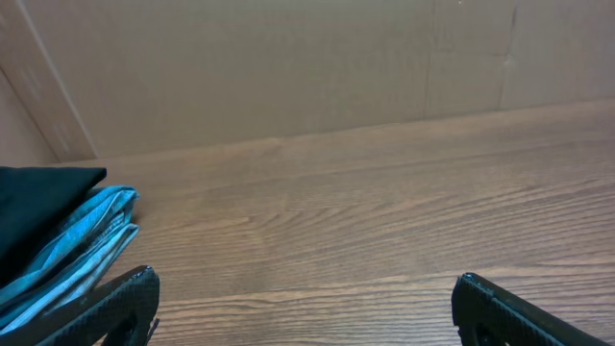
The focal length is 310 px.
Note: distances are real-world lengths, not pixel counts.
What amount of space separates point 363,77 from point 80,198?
46.8 cm

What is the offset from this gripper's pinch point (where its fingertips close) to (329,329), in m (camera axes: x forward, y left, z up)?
(0.164, -0.018, -0.096)

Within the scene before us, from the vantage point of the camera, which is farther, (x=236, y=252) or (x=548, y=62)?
(x=548, y=62)

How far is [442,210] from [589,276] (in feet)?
0.462

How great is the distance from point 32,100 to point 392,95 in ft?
2.178

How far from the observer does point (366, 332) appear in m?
0.253

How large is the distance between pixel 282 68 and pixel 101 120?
1.180 feet

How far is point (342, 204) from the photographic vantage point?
40.4cm

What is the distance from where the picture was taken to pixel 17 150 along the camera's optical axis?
0.555 m

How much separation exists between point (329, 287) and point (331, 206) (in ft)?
0.424

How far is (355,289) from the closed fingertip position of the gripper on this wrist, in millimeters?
212

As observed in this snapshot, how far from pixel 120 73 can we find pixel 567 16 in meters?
0.787

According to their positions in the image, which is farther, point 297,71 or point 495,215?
point 297,71

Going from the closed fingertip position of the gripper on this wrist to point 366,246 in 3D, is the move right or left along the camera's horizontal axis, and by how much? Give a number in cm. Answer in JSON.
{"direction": "right", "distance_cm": 6.3}

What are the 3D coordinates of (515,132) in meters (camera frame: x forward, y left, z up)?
(0.519, -0.347, 0.070)

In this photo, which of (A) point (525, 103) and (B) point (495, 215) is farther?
(A) point (525, 103)

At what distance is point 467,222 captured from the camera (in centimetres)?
34.9

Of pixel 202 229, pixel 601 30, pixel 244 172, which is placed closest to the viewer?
pixel 202 229

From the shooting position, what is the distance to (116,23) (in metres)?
0.507

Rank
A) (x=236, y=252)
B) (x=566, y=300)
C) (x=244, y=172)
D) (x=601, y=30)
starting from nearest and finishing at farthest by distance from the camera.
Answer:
(x=566, y=300) < (x=236, y=252) < (x=244, y=172) < (x=601, y=30)

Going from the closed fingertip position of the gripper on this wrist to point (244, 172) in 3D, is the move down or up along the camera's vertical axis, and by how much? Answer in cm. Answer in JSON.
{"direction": "up", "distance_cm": 3.6}

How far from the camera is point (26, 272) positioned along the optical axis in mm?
266

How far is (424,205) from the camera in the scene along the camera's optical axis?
0.383m

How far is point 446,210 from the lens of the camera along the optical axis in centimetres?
37.1

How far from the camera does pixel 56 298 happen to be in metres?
0.283

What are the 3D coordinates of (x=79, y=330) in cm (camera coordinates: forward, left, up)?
(6.3, 4.7, -3.2)

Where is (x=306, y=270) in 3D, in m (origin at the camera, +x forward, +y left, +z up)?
(0.316, 0.003, -0.098)
